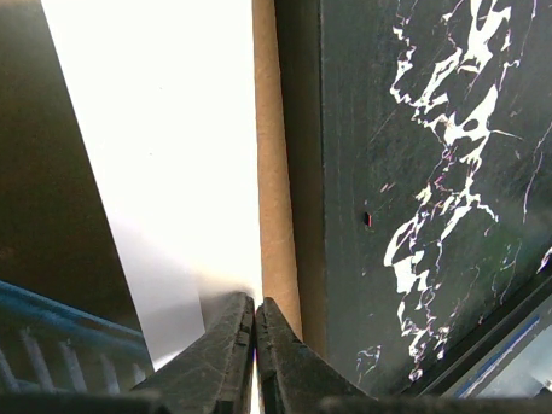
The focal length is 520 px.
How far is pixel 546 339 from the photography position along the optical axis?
566 mm

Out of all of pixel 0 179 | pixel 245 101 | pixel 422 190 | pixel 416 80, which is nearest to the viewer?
pixel 0 179

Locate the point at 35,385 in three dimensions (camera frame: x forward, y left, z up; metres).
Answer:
(0.112, 0.054, -0.040)

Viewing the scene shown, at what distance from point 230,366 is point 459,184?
0.146 meters

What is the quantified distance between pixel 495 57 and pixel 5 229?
0.507 feet

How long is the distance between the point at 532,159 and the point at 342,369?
0.130 meters

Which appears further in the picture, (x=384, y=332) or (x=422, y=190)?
(x=384, y=332)

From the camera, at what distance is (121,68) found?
0.087 metres

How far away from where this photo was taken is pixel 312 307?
0.552 feet

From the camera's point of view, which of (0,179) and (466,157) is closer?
(0,179)

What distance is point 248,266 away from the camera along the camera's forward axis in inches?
5.48

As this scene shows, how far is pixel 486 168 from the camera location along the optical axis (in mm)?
215

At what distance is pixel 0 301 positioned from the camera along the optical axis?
95 mm

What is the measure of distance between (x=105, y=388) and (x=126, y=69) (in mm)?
82

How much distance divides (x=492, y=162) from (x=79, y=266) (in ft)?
0.566

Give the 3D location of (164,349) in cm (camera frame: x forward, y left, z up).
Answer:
(13.5, 2.9, -3.8)

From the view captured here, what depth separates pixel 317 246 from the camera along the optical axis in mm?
144

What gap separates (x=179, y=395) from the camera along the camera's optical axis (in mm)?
75

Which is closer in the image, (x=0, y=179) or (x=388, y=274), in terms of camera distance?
(x=0, y=179)

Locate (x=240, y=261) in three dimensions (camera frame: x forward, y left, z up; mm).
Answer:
(137, 9, -14)

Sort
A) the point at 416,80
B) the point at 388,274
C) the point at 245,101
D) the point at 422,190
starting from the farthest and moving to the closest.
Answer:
the point at 388,274 > the point at 422,190 > the point at 416,80 > the point at 245,101

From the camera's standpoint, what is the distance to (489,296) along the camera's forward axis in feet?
1.064

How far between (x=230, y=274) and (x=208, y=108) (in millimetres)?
50
